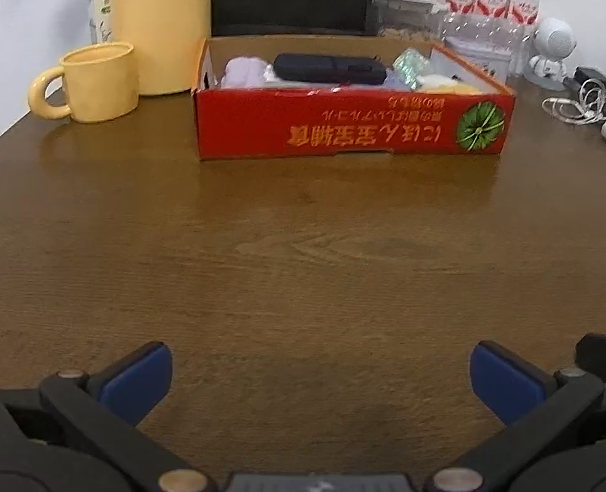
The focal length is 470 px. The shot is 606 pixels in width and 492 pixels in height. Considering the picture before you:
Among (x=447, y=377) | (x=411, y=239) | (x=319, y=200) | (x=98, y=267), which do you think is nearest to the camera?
(x=447, y=377)

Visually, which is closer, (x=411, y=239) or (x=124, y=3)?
(x=411, y=239)

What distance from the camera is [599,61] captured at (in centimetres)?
74.5

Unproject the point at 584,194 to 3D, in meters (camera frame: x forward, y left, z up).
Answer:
(0.416, -0.286, 0.051)

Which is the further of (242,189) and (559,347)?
(242,189)

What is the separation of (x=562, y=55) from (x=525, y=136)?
331 mm

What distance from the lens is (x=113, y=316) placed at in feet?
0.89

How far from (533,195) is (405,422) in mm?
285

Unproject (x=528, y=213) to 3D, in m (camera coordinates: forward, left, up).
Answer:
(0.380, -0.198, 0.028)

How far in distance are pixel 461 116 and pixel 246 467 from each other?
37.3 cm

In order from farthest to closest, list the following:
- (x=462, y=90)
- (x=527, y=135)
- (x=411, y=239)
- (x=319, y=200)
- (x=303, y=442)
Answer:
(x=527, y=135)
(x=462, y=90)
(x=319, y=200)
(x=411, y=239)
(x=303, y=442)

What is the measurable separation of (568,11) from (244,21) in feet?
1.95

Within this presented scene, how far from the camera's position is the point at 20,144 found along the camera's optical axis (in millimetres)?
456

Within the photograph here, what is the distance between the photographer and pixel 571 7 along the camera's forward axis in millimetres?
690

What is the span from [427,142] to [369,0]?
31.8cm

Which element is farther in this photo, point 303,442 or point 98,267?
point 98,267

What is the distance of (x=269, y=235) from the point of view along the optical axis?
13.44 inches

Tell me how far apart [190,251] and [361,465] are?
0.19 meters

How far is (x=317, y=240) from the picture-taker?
33.8cm

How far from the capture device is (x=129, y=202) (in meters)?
0.37

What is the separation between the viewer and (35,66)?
2.601 feet

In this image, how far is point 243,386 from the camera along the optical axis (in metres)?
0.24

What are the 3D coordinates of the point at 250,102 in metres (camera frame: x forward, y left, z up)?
(0.394, 0.046, 0.124)
